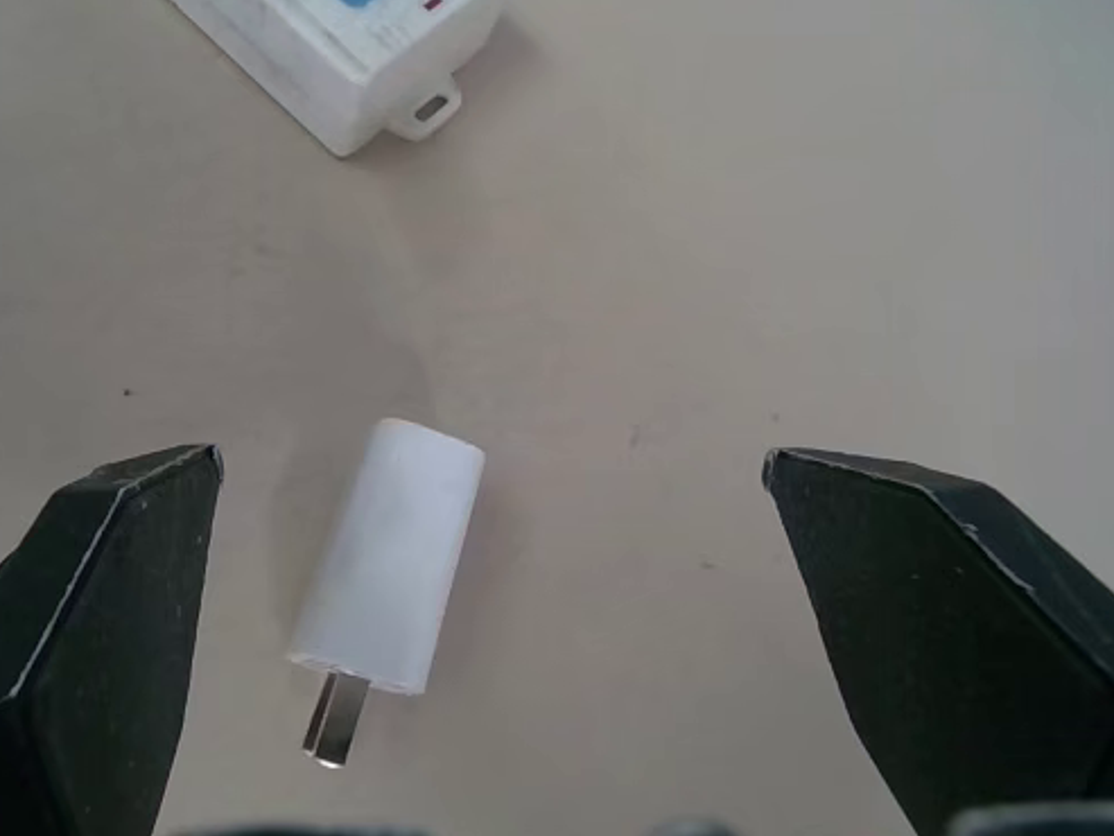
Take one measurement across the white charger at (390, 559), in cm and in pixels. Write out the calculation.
True size ≈ 6.8 cm
Edge pixels: (327, 765), (430, 430)
Size in pixels = √((430 - 327)² + (765 - 430)²) = 350 px
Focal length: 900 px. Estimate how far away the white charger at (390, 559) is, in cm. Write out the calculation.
Distance = focal length × true size / size in pixels = 900 × 6.8 / 350 = 17.5 cm
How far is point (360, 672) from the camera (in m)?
0.164
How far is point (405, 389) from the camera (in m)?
0.209
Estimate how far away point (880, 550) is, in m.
0.081
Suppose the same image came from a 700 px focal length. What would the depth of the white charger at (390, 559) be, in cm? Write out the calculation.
Distance = focal length × true size / size in pixels = 700 × 6.8 / 350 = 13.6 cm
